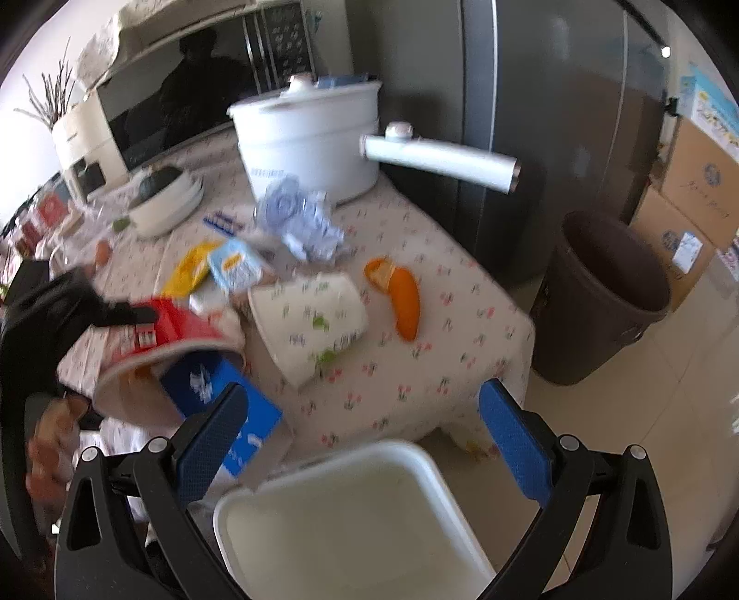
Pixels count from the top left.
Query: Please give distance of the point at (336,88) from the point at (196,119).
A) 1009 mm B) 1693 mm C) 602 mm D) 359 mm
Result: D
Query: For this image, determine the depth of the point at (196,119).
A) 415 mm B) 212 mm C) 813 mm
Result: A
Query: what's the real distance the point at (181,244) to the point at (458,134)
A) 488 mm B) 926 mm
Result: A
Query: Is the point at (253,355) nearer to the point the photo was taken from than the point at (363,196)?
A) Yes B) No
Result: A
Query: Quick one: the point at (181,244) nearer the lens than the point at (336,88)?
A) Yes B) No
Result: B
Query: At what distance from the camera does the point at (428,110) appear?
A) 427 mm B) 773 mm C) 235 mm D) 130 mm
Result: A
